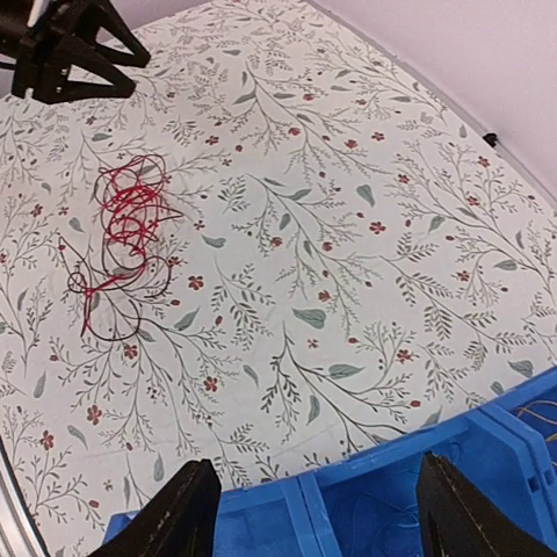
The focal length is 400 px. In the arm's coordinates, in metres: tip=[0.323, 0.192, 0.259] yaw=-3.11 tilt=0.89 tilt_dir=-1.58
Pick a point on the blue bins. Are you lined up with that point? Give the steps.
Blue bins: pixel (541, 465)
Going straight down, the gripper lands at: (301, 461)
Error right in the picture ≈ 0.158 m
Error up in the picture ≈ -0.019 m
Picture right, in the arm's axes = (cos(yaw), sin(yaw)) = (cos(-3.11), sin(-3.11)) = (-1.000, -0.032)
Picture up, in the arm's axes = (-sin(yaw), cos(yaw)) = (0.032, -1.000)
Move = error right × picture right + error up × picture up = 0.158 × (-1.000, -0.032) + (-0.019) × (0.032, -1.000) = (-0.159, 0.014) m
Target = tip + move = (0.323, 0.192) + (-0.159, 0.014) = (0.164, 0.206) m
Distance to move = √((-0.159)² + 0.014²) = 0.160 m
Lined up (within 0.02 m)? 0.160 ≥ 0.02, so no
